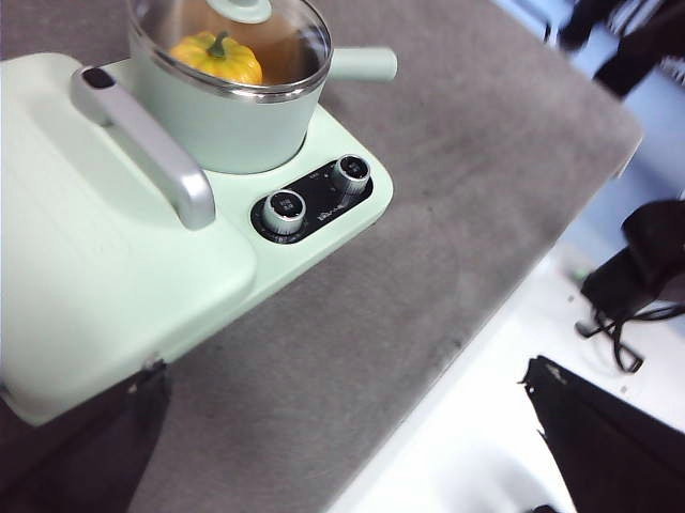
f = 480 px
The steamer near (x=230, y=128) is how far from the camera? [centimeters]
Its depth is about 36.6 centimeters.
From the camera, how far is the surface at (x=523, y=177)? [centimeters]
The camera is 63.9 centimeters from the surface at (x=523, y=177).
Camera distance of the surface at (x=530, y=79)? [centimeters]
Somewhere near 78.5 centimeters.
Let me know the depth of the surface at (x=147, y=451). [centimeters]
It's about 11.1 centimeters away.
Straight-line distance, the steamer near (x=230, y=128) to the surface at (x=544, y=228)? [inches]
Roughly 15.9 inches in a straight line.
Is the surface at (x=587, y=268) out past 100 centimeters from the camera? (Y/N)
N
